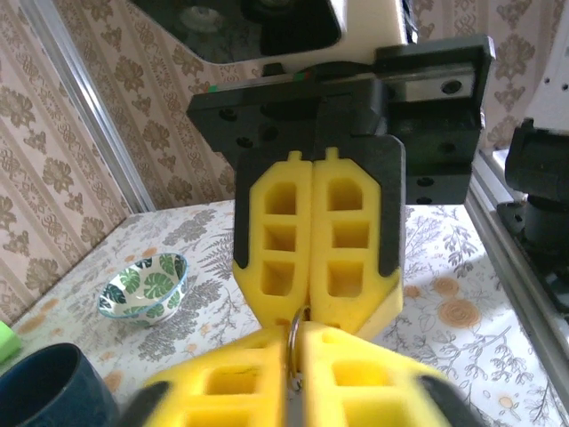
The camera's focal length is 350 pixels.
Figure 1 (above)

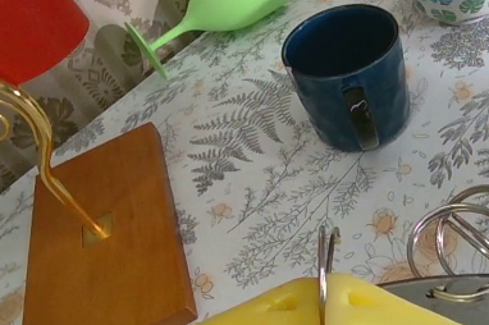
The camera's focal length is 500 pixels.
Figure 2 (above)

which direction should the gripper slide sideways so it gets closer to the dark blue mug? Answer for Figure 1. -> left
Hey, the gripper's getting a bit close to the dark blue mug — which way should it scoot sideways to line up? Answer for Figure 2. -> right
